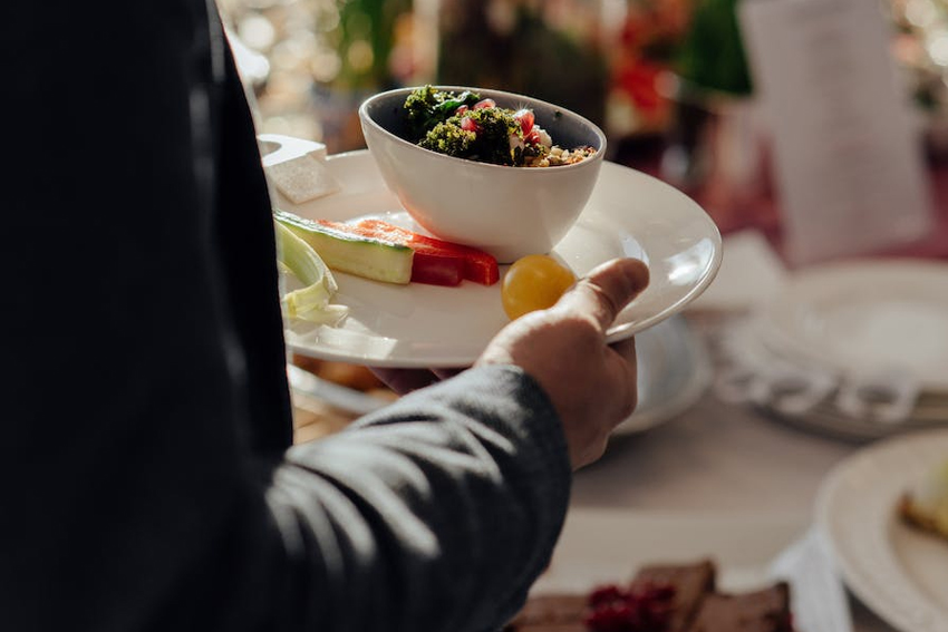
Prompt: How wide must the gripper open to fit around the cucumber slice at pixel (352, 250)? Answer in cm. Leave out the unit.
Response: 2.2

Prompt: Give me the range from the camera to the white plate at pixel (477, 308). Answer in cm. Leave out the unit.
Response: 86.8

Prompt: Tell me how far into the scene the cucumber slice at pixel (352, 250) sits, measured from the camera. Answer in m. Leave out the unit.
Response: 0.885

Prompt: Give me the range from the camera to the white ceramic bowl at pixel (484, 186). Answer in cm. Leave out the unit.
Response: 85.9

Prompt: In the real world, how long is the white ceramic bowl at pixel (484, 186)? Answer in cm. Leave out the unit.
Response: 11.8

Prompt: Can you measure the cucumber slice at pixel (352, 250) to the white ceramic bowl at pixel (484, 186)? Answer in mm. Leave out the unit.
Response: 83

